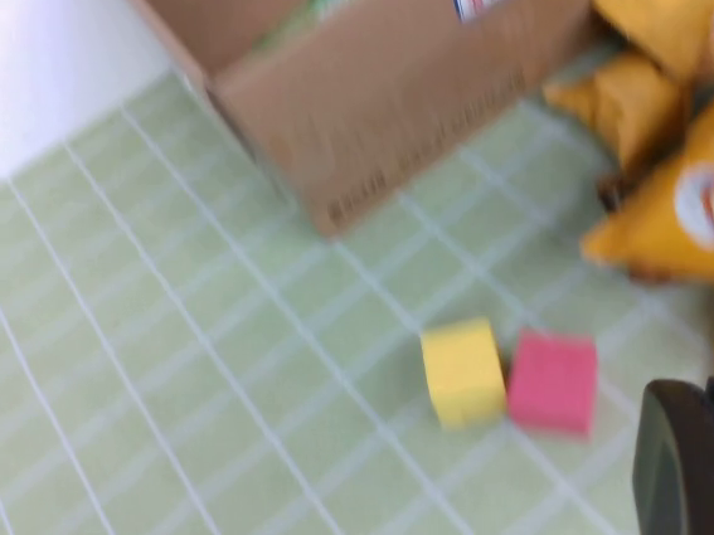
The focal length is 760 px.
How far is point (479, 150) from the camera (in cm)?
46.8
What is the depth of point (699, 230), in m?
0.326
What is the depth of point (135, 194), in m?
0.525
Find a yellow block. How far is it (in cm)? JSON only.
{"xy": [464, 370], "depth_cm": 36.0}
